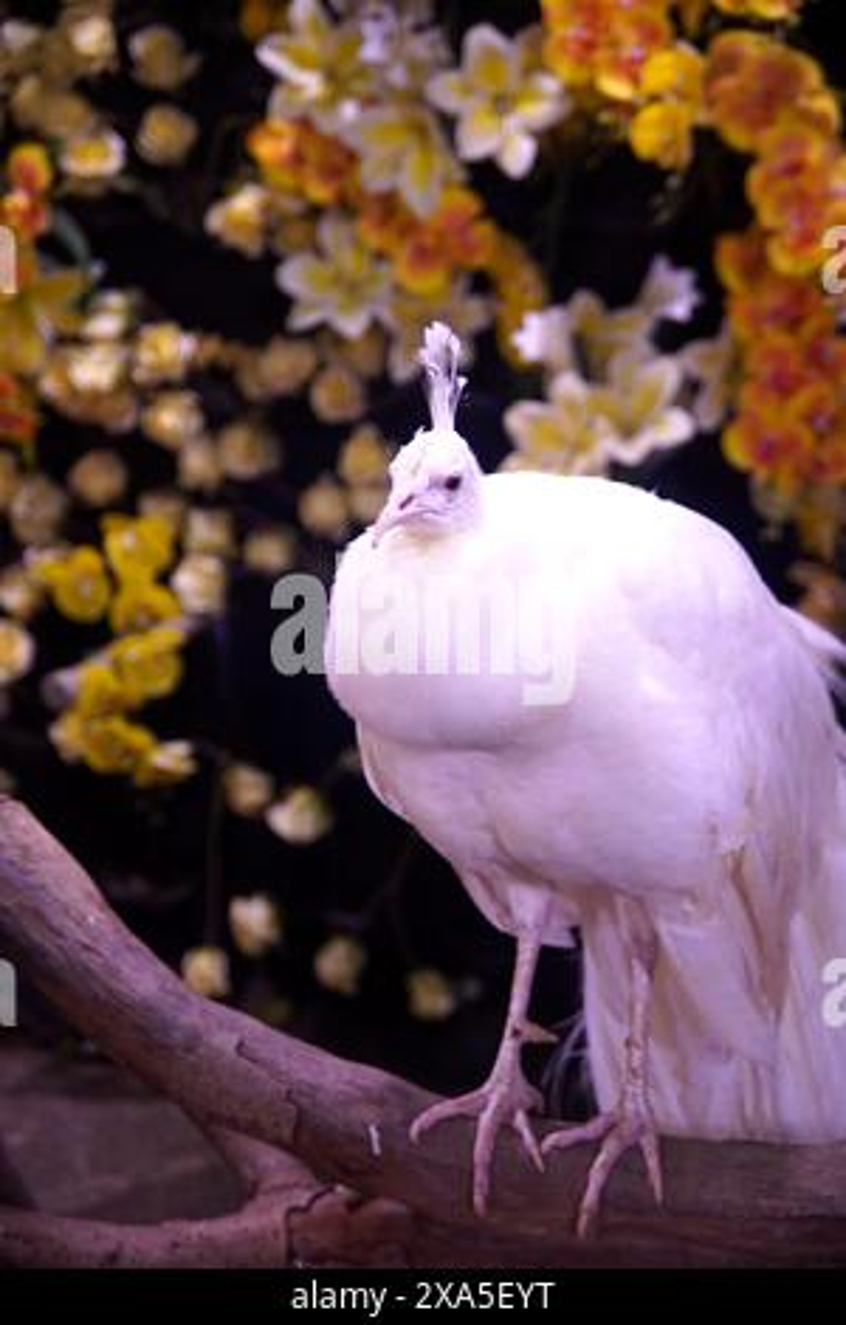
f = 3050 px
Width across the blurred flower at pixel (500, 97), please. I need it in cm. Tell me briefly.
12cm or so.
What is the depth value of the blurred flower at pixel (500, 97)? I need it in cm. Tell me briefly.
243cm, roughly.
